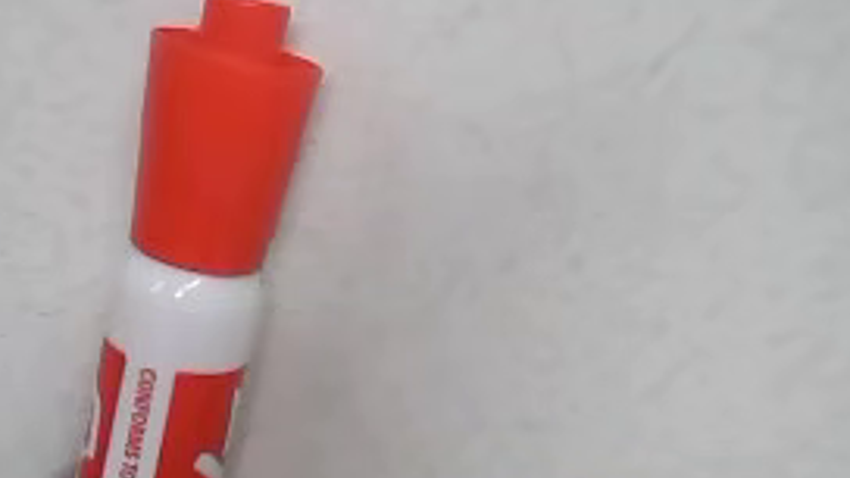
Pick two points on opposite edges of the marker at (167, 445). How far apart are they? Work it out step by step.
Physical size ≈ 1.6 cm
Edge pixels: (90, 427), (227, 460)
Size in the image = sqrt((227 - 90)^2 + (460 - 427)^2) = 141 px
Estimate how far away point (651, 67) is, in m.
0.115
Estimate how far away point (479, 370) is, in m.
0.127
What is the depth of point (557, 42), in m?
0.114
